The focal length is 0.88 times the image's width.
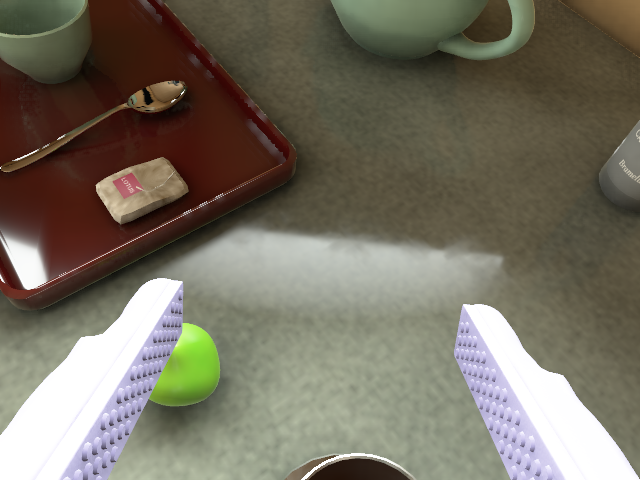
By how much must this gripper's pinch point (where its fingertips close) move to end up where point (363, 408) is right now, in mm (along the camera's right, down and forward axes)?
(24, 72, 150)

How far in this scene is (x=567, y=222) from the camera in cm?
40.0

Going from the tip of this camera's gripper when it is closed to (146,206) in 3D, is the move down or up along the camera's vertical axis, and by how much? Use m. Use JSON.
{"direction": "up", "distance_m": 0.045}

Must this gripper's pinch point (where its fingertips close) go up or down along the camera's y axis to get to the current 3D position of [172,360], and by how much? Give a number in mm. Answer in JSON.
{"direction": "down", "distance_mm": 36}

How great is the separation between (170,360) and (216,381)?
0.030 metres

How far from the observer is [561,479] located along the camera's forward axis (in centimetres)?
9.7

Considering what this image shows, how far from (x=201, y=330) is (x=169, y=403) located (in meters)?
0.039

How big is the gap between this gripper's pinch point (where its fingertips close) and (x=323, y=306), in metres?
0.183

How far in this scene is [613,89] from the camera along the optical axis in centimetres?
48.2

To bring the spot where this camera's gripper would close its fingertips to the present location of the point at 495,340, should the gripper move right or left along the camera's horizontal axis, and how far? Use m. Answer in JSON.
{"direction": "right", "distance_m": 0.044}

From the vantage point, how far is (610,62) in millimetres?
502

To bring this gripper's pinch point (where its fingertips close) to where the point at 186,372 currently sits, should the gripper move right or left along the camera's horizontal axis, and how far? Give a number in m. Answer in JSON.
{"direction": "left", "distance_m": 0.066}

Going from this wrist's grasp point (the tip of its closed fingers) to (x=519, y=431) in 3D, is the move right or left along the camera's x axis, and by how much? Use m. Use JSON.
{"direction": "right", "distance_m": 0.041}

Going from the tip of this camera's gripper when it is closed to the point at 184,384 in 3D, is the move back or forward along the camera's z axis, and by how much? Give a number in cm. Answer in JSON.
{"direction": "forward", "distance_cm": 11.2}

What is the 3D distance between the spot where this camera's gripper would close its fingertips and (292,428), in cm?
16.3

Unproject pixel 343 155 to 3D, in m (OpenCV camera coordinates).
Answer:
(0.017, -0.062, 0.416)

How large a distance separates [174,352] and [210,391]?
0.032 metres

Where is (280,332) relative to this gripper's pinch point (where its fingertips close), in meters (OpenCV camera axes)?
(-0.024, 0.032, 0.170)

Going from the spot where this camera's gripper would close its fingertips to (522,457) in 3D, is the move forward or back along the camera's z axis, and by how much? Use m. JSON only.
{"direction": "back", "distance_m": 0.055}

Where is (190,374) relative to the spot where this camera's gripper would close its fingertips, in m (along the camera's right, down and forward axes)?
(-0.065, 0.044, 0.114)
